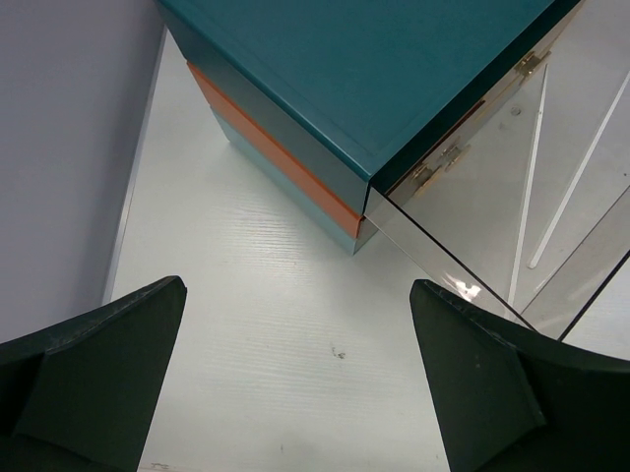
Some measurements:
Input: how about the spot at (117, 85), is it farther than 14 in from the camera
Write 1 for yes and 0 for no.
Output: 1
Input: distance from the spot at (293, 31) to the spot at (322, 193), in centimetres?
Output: 12.9 cm
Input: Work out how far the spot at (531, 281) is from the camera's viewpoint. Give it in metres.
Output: 0.438 m
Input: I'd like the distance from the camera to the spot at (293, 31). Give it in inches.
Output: 10.5 in
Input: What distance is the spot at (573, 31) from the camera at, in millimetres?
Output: 522 mm
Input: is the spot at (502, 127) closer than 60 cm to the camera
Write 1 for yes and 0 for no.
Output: 1
